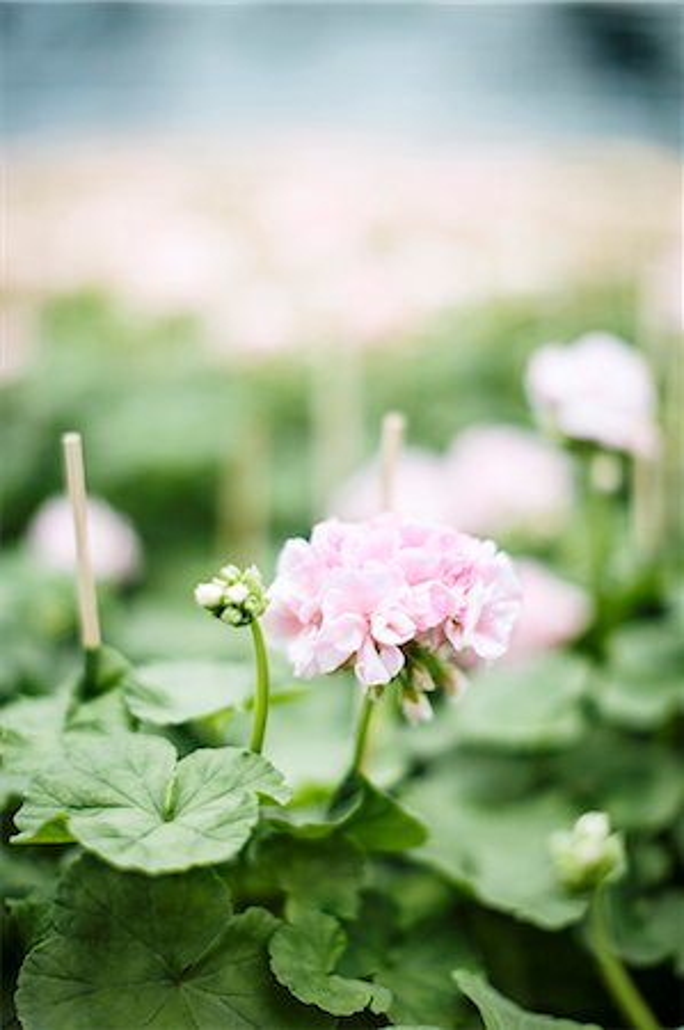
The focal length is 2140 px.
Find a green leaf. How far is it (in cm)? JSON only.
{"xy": [149, 802], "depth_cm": 68.6}
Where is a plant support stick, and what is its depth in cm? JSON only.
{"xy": [81, 543], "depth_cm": 77.7}
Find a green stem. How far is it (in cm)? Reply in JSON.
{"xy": [259, 690], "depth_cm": 71.9}
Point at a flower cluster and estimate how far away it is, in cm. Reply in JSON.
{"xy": [392, 603], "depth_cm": 68.4}
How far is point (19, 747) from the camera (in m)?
0.743
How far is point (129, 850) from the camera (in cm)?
65.7
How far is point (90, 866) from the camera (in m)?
0.703
